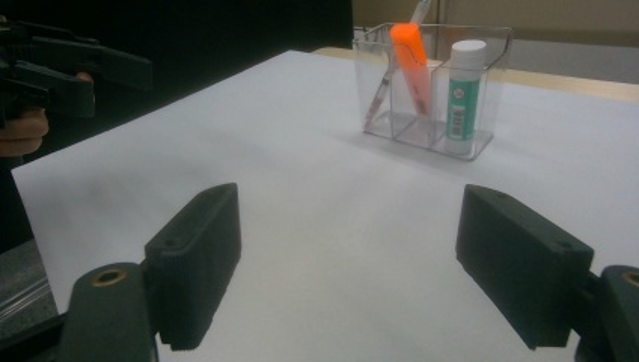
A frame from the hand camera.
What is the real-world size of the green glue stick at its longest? 0.095 meters.
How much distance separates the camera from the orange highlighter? 0.278 meters.
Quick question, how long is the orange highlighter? 0.083 meters.
